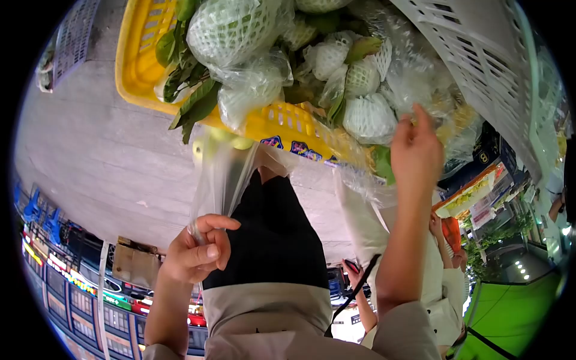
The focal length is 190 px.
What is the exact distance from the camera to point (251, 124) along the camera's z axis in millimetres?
269

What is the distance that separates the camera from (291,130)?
12.07 inches

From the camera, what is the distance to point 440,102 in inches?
9.31

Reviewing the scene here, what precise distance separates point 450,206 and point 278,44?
4.108 feet

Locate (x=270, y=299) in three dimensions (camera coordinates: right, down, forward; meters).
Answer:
(-0.057, 0.256, 0.340)

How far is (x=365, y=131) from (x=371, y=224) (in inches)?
19.49

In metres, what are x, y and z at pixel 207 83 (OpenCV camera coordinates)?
(-0.105, -0.116, 0.180)

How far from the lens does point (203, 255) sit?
0.637 ft

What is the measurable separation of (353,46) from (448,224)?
1.146 meters

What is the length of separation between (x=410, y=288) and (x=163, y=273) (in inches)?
17.24

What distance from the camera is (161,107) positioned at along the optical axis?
0.631ft

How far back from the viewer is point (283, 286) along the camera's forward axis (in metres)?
0.362

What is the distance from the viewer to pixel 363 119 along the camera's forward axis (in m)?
0.313

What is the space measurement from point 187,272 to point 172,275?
31 mm

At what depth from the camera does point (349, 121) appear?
331mm

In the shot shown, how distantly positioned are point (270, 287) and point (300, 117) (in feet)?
1.187

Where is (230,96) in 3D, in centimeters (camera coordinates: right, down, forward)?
(-8.0, -10.3, 19.9)

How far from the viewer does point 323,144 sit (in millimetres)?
333
